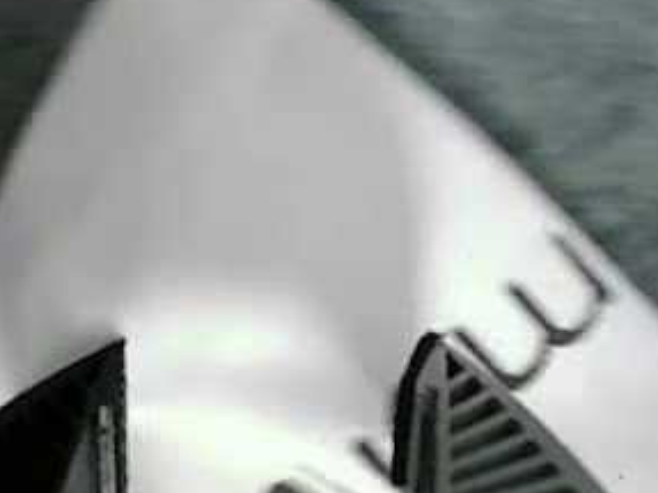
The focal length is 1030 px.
the surface at (x=141, y=65) distance from lens	13.1 centimeters
camera range to the surface at (x=216, y=145)	13.4 centimeters
the surface at (x=629, y=120) z distance from camera	15.1 centimeters
closest between the surface at (x=205, y=177) and the surface at (x=553, y=468)	The surface at (x=553, y=468)
3D dist the surface at (x=141, y=65) to the surface at (x=629, y=120)	6.8 centimeters
the surface at (x=63, y=390) camera depth	11.8 centimeters
camera depth of the surface at (x=617, y=269)	15.4 centimeters
